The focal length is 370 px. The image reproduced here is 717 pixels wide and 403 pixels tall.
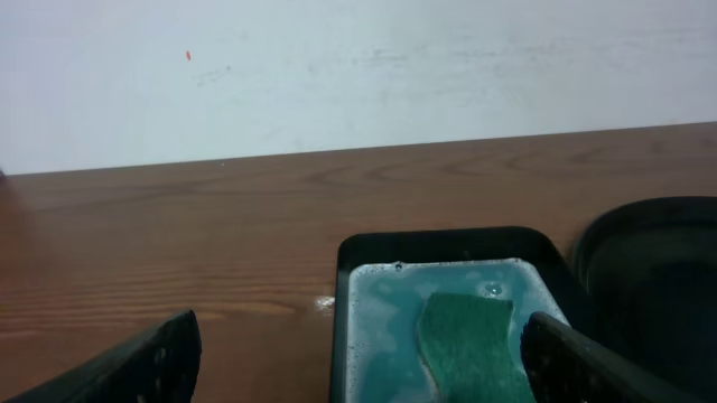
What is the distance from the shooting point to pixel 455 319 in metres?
0.261

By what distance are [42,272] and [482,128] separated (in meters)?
0.629

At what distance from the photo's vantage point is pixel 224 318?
30.8 centimetres

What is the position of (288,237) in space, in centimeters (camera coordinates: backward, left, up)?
(-40.5, 8.1, -4.0)

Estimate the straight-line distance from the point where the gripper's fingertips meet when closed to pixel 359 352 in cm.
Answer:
19.1

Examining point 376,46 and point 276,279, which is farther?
point 376,46

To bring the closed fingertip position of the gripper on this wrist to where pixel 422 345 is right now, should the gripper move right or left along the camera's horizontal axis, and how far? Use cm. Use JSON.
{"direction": "right", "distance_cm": 4.3}

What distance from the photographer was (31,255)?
0.397 m

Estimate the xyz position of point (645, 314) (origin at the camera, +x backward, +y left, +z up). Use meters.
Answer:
(-0.288, -0.228, -0.090)

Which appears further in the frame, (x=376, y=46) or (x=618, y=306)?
(x=376, y=46)

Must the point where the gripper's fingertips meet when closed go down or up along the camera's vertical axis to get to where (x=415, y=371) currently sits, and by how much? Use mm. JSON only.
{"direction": "down", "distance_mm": 85}

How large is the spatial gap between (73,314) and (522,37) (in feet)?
2.184

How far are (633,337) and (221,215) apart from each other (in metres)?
0.428

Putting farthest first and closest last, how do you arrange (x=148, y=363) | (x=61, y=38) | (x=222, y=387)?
(x=61, y=38) > (x=222, y=387) > (x=148, y=363)

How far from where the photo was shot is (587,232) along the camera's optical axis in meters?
0.362

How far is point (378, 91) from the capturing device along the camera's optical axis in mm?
596

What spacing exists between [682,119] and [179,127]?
87.7 cm

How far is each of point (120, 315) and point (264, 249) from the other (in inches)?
5.49

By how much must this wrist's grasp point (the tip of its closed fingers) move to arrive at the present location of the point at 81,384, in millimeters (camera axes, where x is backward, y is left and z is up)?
(37, 44, 4)

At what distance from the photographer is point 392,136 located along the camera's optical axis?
2.071ft

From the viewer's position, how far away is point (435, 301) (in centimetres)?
27.8

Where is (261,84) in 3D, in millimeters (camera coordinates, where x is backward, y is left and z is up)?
(-587, 162, 190)

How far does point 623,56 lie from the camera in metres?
0.582

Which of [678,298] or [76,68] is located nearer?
[678,298]

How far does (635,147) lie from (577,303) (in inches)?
17.09

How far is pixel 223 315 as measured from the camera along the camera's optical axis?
312 mm

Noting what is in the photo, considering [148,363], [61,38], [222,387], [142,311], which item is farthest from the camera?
[61,38]
